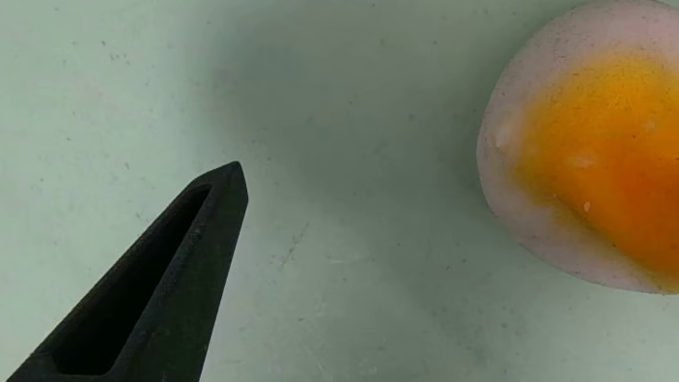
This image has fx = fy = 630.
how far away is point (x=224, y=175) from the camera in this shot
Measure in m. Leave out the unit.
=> 0.113
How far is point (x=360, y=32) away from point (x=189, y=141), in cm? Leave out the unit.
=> 4.9
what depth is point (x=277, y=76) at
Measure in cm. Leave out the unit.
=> 15.2
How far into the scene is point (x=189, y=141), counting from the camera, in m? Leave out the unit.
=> 0.157
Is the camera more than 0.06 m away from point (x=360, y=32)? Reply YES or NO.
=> YES
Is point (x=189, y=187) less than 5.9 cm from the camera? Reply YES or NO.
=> NO
